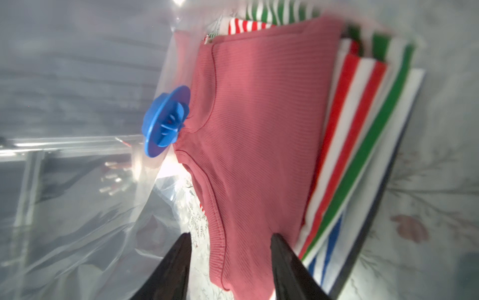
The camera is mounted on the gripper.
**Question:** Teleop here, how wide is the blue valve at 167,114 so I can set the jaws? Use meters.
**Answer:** 0.024 meters

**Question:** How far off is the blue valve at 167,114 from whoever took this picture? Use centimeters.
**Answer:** 10.3 centimeters

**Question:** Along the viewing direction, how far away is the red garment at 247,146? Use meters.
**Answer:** 0.123 meters

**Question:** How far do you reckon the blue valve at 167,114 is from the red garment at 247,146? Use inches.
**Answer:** 2.3 inches

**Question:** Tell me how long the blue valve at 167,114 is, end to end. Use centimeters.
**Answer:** 4.6 centimeters

